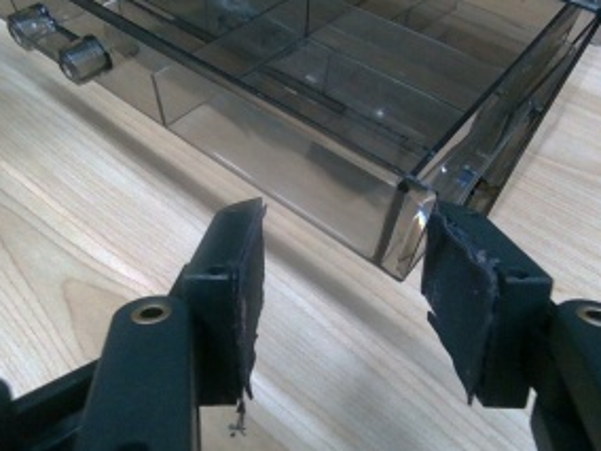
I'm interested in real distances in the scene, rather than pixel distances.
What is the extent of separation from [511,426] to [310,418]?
0.066 m

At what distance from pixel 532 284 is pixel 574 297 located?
14.1 centimetres

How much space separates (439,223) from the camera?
89 millimetres

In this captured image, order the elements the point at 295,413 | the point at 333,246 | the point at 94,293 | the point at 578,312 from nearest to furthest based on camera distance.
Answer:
the point at 578,312, the point at 295,413, the point at 94,293, the point at 333,246

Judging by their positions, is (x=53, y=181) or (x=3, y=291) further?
(x=53, y=181)

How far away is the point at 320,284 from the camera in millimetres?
180

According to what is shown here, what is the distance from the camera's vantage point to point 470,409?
0.506ft

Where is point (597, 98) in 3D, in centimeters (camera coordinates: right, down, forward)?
(18.8, -8.0, 28.7)

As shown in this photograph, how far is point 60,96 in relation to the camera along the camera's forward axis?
242 mm

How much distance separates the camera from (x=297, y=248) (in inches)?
7.50

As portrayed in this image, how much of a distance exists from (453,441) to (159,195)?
14.9cm

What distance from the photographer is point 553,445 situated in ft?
0.212

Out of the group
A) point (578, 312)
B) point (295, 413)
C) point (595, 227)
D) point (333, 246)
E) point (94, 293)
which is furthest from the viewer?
point (595, 227)

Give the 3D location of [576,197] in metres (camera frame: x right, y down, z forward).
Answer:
(0.136, -0.014, 0.225)

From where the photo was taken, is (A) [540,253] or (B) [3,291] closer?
(B) [3,291]

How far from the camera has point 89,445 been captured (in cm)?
4.7

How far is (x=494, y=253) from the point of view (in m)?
0.078

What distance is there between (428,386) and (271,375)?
5.4 centimetres

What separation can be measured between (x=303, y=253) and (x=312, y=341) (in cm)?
3.9

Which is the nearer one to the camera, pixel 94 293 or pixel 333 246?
pixel 94 293

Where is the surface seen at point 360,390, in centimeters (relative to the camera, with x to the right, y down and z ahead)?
(2.0, 5.5, 15.5)

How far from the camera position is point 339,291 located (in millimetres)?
179
